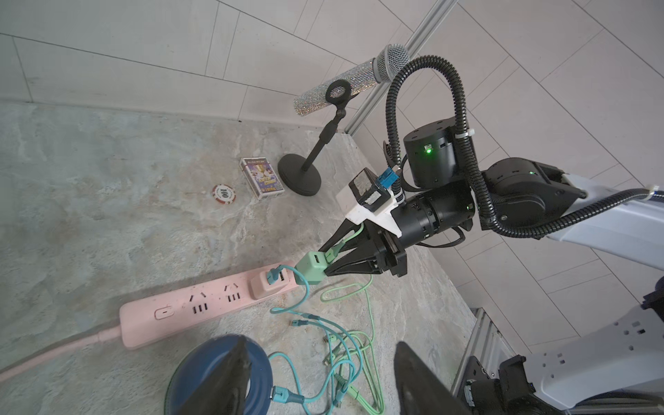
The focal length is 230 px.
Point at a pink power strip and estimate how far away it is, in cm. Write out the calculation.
Location: (153, 317)
Edge pixels: (202, 283), (213, 317)
Size in pixels = sqrt((213 - 202)**2 + (317 - 283)**2) = 36 px
Physical size ~ 4.2 cm
Distance from the camera = focal length * physical size / size in pixels = 230 * 4.2 / 36 = 26.8 cm
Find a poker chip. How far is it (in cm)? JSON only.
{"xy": [222, 192], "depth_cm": 41.4}
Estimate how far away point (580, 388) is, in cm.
34.1
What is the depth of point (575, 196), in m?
0.244
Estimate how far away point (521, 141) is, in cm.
60.1
